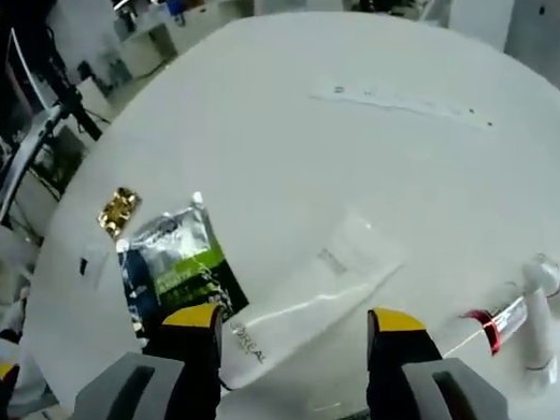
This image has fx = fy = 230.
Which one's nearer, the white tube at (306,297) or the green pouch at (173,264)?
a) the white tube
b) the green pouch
a
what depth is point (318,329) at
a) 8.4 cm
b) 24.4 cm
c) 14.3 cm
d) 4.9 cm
c
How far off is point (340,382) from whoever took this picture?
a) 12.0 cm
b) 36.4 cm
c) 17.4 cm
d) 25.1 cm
a
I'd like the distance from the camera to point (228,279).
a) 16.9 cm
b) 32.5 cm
a
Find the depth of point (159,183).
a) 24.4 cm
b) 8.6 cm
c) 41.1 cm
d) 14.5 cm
a
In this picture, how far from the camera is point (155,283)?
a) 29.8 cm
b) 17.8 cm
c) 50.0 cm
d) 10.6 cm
b
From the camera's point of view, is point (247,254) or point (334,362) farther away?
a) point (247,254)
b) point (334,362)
a
